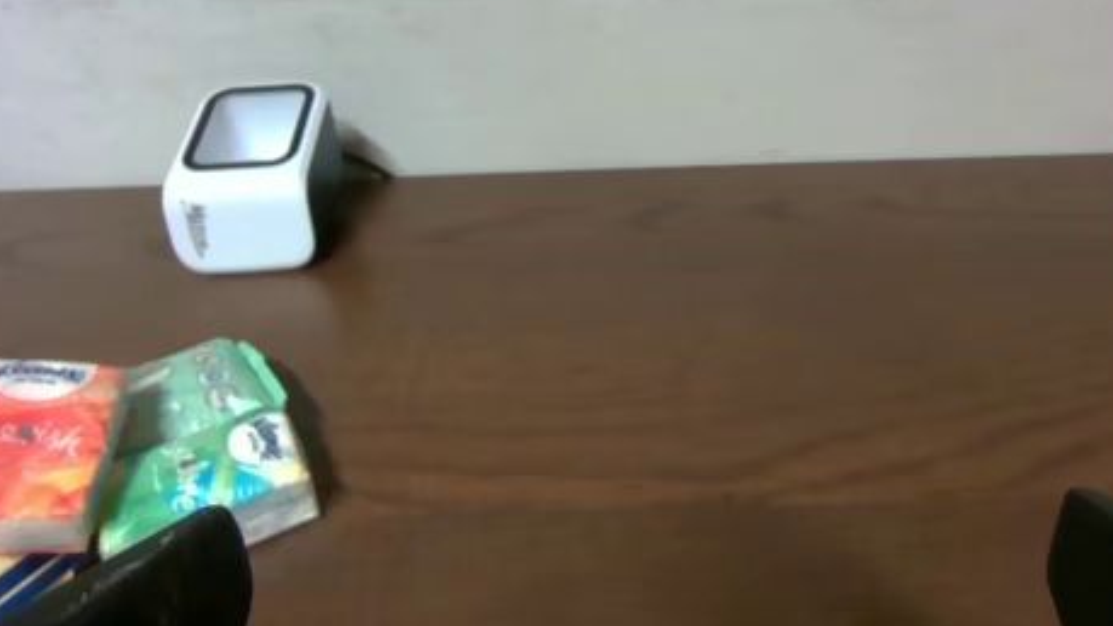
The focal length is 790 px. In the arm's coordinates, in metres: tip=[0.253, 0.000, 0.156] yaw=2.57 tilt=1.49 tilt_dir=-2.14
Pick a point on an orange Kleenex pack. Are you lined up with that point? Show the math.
Orange Kleenex pack: pixel (3, 488)
Going straight down, the gripper lands: below the picture
Gap right in the picture ≈ -0.217 m
Gap up in the picture ≈ 0.126 m
Picture right, in the arm's axes = (cos(yaw), sin(yaw)) = (cos(2.57), sin(2.57)) = (-0.841, 0.541)
Picture up, in the arm's axes = (-sin(yaw), cos(yaw)) = (-0.541, -0.841)
Move = gap right · picture right + gap up · picture up = -0.217 · (-0.841, 0.541) + 0.126 · (-0.541, -0.841) = (0.114, -0.223) m
Target = tip + move = (0.253, 0.000) + (0.114, -0.223) = (0.367, -0.223) m
Length of the move = √(0.114² + (-0.223)²) = 0.250 m
Lined up (within 0.02 m)? 0.250 ≥ 0.02, so no
